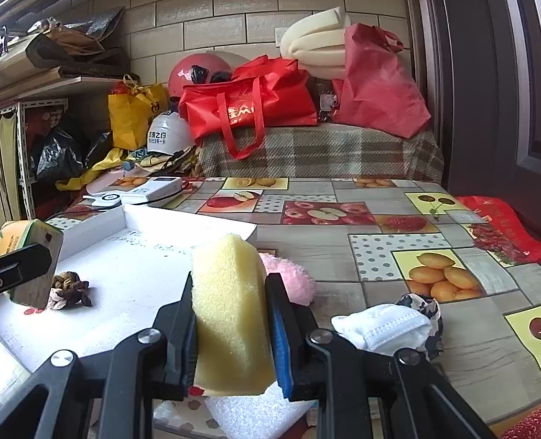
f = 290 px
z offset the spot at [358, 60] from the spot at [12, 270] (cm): 60.9
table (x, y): [475, 310]
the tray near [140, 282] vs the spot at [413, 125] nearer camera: tray near [140, 282]
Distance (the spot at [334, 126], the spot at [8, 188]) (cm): 127.3
